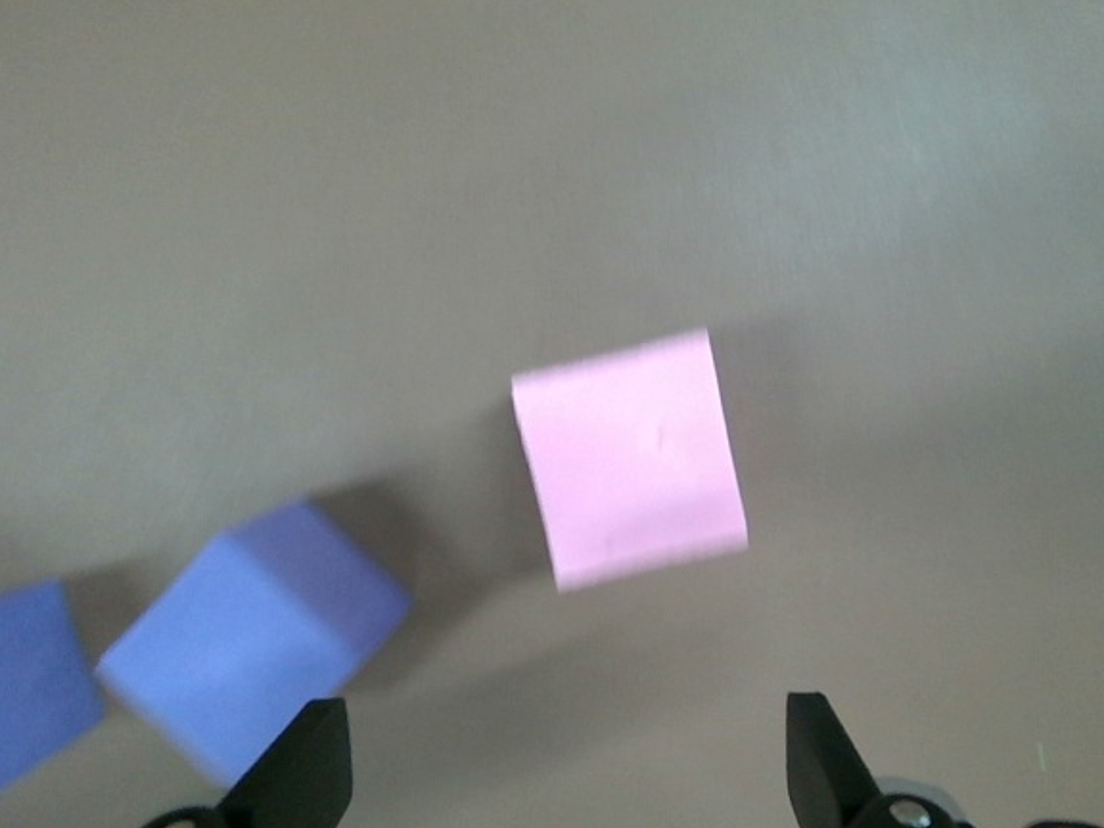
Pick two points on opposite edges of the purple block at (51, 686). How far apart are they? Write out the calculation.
Real size ≈ 6.3 cm
Opposite edges: (51, 583), (51, 756)
Size in the image = 756 - 583 = 173 px
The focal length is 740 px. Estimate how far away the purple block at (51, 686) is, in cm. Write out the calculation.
Distance = focal length * real size / size in the image = 740 * 6.3 / 173 = 26.9 cm
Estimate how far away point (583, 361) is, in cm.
27.3
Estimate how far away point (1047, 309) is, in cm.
27.0
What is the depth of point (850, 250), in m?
0.268
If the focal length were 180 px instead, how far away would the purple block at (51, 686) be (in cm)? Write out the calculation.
Distance = focal length * real size / size in the image = 180 * 6.3 / 173 = 6.6 cm
